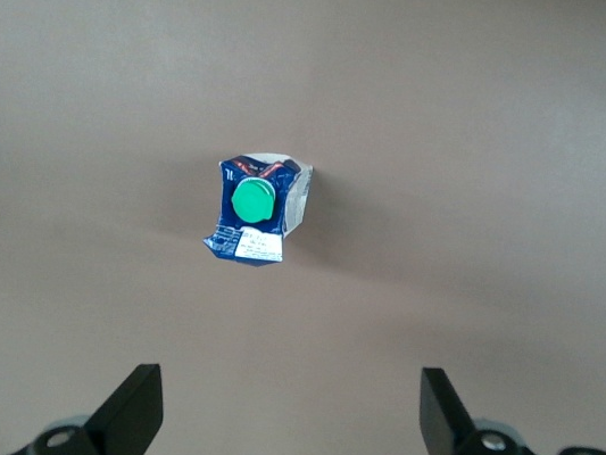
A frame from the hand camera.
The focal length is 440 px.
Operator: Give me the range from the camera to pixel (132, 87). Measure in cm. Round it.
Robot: About 52 cm.
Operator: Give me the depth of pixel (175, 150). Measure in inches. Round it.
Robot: It's roughly 21 in from the lens.
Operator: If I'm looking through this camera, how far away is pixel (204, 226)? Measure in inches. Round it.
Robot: Its depth is about 21 in.
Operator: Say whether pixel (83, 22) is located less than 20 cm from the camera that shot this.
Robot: No
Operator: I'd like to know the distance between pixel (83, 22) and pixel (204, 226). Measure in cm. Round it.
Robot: Just about 27 cm.
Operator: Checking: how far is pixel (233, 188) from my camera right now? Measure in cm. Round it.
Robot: The depth is 34 cm.
